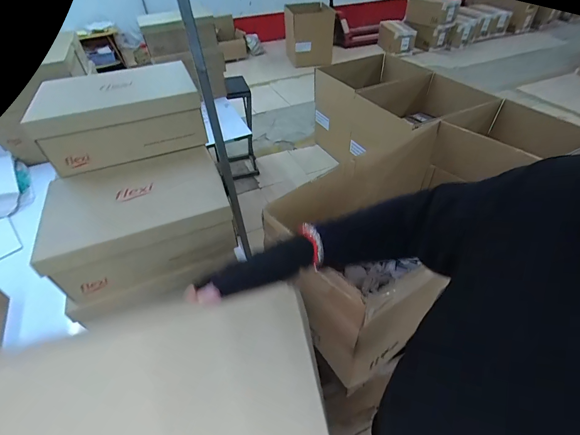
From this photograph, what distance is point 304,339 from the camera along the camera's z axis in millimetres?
290

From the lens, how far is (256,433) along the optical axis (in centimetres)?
27.1

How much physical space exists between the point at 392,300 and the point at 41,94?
837 mm

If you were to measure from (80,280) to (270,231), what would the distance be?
37.6cm

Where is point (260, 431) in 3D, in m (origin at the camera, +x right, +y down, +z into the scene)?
(-0.026, 0.194, 0.272)

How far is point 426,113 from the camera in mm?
2298

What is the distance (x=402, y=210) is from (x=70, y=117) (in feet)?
2.231

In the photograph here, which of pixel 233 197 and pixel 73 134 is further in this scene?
pixel 233 197

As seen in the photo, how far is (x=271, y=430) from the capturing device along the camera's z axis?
27.4cm

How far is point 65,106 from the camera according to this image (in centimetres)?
64.0

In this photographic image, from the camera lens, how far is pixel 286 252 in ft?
1.220

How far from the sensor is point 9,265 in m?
0.835

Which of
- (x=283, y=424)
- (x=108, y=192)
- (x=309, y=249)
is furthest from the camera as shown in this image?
(x=108, y=192)

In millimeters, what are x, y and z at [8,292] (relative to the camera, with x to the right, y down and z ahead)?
(-714, 190, 764)

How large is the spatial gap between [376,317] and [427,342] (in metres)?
0.183

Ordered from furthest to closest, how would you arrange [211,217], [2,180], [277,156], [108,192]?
1. [277,156]
2. [2,180]
3. [108,192]
4. [211,217]

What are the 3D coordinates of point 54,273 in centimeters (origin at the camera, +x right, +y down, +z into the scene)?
(-42.2, 10.1, 53.8)

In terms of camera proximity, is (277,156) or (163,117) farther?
(277,156)

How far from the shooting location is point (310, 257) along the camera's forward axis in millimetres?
372

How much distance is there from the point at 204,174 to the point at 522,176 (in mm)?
601

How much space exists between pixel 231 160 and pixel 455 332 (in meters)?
2.498

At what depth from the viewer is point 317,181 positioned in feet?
2.451

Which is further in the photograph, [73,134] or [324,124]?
[324,124]
